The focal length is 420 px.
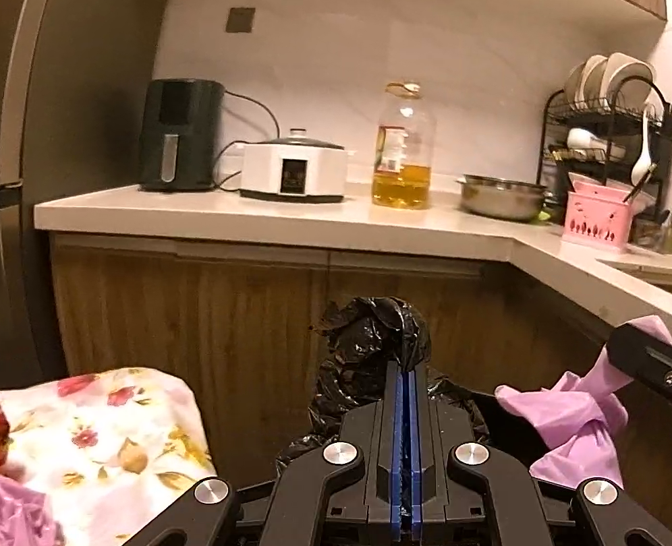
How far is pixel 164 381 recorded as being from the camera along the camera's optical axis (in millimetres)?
442

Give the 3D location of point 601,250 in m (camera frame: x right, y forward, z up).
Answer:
(0.530, 0.703, 0.047)

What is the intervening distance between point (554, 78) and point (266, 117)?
3.180ft

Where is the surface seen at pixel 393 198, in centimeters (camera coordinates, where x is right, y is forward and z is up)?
(14.5, 104.5, 19.3)

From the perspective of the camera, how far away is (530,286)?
2.217ft

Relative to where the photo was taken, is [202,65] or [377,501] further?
[202,65]

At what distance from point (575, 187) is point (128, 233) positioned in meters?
0.920

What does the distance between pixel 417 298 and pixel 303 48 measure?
2.856 feet

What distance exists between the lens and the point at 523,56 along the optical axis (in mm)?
1136

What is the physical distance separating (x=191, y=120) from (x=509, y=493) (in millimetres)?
1102

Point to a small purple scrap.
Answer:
[17,525]

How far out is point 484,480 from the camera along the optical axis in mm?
69

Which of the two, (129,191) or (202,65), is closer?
(129,191)

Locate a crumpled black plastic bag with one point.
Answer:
(374, 342)

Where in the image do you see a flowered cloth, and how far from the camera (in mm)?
(94,451), 319 mm

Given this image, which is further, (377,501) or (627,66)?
(627,66)

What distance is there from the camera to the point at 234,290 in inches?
29.61

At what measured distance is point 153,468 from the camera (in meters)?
0.308

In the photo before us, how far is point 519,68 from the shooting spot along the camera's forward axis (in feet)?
3.773

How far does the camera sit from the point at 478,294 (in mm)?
765

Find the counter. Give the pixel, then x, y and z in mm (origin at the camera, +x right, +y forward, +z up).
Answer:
[276, 220], at (-104, 712, 90)
